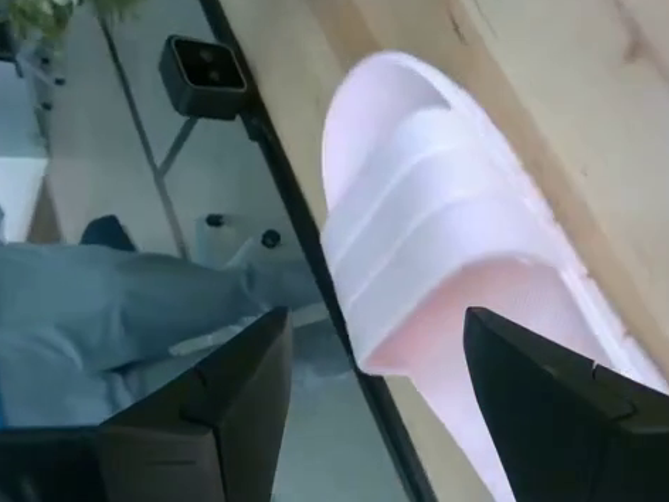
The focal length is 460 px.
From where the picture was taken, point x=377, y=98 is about 0.23 metres away.
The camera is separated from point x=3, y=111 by 3.31 metres.
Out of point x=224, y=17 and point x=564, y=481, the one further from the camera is point x=224, y=17.
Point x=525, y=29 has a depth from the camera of 0.19 metres.
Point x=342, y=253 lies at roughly 0.21 metres from the camera.
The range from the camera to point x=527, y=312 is 0.19 metres.
